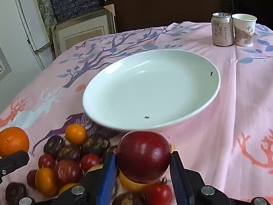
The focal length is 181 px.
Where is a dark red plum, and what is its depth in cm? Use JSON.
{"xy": [143, 156], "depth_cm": 11.1}
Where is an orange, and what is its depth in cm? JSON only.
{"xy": [12, 141], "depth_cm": 16.0}
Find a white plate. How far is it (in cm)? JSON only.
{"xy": [151, 90], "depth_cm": 34.8}
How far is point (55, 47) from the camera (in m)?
1.445
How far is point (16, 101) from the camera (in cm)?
46.4
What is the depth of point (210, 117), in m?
0.268
